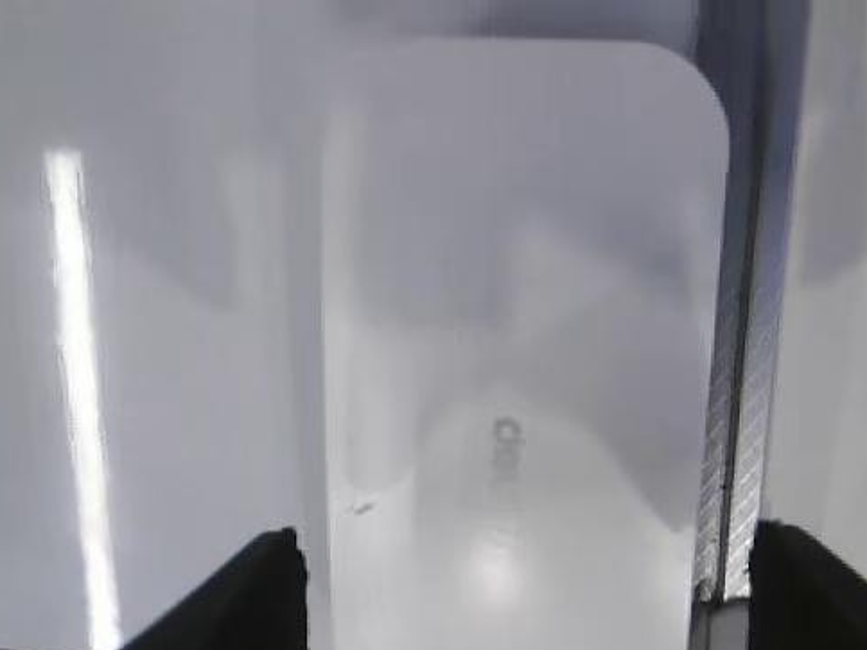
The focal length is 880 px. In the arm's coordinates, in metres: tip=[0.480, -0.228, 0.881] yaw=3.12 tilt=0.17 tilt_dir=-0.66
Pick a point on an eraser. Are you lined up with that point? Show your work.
Eraser: at (519, 413)
Spot straight below the gripper: (544, 486)
Error right in the image ≈ -0.004 m
Error up in the image ≈ 0.012 m
Image right, in the arm's axes = (cos(yaw), sin(yaw)) = (cos(3.12), sin(3.12)) = (-1.000, 0.022)
Image up, in the arm's axes = (-sin(yaw), cos(yaw)) = (-0.022, -1.000)
Move = error right × image right + error up × image up = -0.004 × (-1.000, 0.022) + 0.012 × (-0.022, -1.000) = (0.004, -0.012) m
New position = tip + move = (0.480, -0.228) + (0.004, -0.012) = (0.484, -0.240) m
Distance to move = √(0.004² + (-0.012)²) = 0.013 m
Lined up (within 0.02 m)? 0.013 < 0.02, so yes
